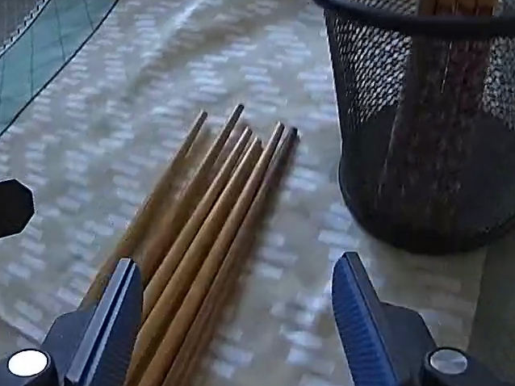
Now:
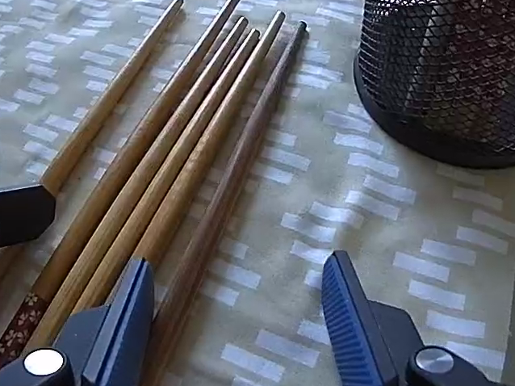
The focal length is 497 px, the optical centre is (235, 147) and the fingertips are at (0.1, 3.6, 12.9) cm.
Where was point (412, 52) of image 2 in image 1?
[379, 160]
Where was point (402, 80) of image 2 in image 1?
[372, 183]
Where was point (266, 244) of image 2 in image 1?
[258, 328]
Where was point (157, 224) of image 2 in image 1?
[171, 314]
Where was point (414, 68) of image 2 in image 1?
[381, 173]
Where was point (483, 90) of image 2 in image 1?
[439, 188]
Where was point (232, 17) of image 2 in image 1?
[237, 125]
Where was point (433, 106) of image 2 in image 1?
[398, 204]
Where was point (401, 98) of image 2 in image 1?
[372, 199]
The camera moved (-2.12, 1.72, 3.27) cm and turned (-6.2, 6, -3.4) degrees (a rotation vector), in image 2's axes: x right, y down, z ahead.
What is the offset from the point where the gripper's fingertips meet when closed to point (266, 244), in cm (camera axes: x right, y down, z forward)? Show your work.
Match in image 1: (258, 328)
Lens distortion: small
Without the rotation = (258, 328) rotated by (6.2, -6, 3.4) degrees = (197, 269)
Shift in x = 197 − 266 = -69 px
Pixels from centre = 197 − 235 = -38 px
Depth = (focal length × move right − pixels from centre × move ahead) / shift = (497 × (-2.12) − (-38) × 3.27) / (-69) = (-1053.64 − (-124.26)) / (-69) = -929.38 / (-69) = 13.5 cm
Right of the camera = (x − centre x) × depth / focal length = (266 − 235) × 13.5 / 497 = 0.8 cm
Down from the camera = (y − centre y) × depth / focal length = (244 − 147) × 13.5 / 497 = 2.6 cm
From the fingertips = (right, down, depth) − fingertips = (0.8, 2.6, 13.5) − (0.1, 3.6, 12.9) = (0.7, -1.0, 0.6) cm
Is that point where the fingertips would close? maybe
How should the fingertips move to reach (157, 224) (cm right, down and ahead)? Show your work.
Match in image 1: (171, 314)
Lens distortion: small
Without the rotation = (171, 314) rotated by (6.2, -6, 3.4) degrees = (112, 253)
Shift in x = 112 − 157 = -45 px
Pixels from centre = 112 − 235 = -123 px
Depth = (focal length × move right − pixels from centre × move ahead) / shift = (497 × (-2.12) − (-123) × 3.27) / (-45) = (-1053.64 − (-402.21)) / (-45) = -651.43 / (-45) = 14.5 cm
Right of the camera = (x − centre x) × depth / focal length = (157 − 235) × 14.5 / 497 = -2.3 cm
Down from the camera = (y − centre y) × depth / focal length = (224 − 147) × 14.5 / 497 = 2.2 cm
From the fingertips = (right, down, depth) − fingertips = (-2.3, 2.2, 14.5) − (0.1, 3.6, 12.9) = (-2.4, -1.4, 1.6) cm
Is that point where the fingertips would close? no
